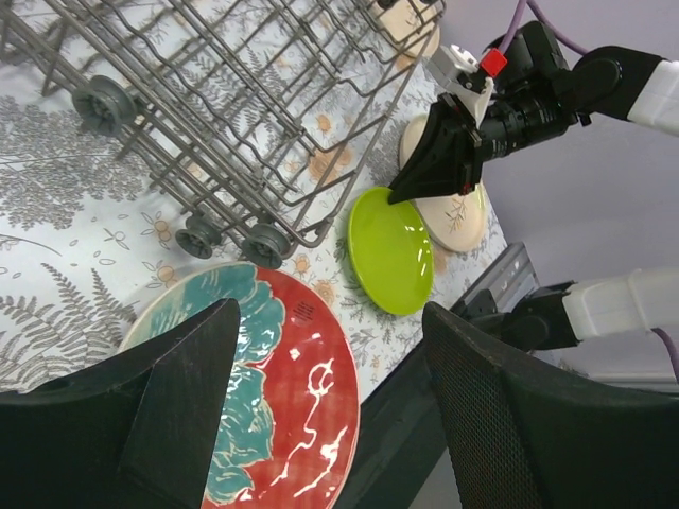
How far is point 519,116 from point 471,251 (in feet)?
0.819

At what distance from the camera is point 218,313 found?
126 mm

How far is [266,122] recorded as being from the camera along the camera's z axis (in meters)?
0.411

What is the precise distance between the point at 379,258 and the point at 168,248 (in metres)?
0.245

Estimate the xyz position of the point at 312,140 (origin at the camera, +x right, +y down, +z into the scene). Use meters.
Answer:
(-0.020, -0.123, 0.434)

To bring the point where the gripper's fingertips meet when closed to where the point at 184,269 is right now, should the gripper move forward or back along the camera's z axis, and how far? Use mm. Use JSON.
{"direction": "forward", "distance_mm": 171}

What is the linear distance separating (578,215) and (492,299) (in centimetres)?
22.3

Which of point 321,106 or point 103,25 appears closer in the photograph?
point 103,25

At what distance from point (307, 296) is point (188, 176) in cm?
14.6

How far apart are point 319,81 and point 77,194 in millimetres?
302

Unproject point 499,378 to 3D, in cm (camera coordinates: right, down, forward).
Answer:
(3.2, 2.3, 8.0)

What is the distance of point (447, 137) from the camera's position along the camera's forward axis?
1.400 ft

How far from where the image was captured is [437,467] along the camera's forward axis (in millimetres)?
475

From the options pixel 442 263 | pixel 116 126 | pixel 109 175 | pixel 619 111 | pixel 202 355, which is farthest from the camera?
pixel 442 263

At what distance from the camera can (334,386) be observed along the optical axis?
37.2cm

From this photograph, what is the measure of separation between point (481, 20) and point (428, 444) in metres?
0.648

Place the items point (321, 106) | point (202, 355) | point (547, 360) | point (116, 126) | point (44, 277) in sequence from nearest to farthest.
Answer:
point (202, 355) < point (116, 126) < point (44, 277) < point (321, 106) < point (547, 360)

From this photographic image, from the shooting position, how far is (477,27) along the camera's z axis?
2.224 ft

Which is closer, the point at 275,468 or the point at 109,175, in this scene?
the point at 109,175

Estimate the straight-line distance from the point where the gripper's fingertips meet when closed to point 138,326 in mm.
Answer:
168

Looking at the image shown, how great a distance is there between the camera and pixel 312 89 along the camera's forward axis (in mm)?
469

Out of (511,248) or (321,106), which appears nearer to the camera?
(321,106)

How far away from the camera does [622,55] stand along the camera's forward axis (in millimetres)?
375

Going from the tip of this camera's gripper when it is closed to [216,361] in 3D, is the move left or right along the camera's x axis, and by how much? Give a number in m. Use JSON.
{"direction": "left", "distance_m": 0.032}

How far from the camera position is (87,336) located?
267mm

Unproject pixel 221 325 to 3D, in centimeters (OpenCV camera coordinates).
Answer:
(-3.4, 2.1, 12.8)

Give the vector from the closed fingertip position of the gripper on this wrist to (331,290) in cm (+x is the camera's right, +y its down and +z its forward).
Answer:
(0.2, 1.4, 27.4)
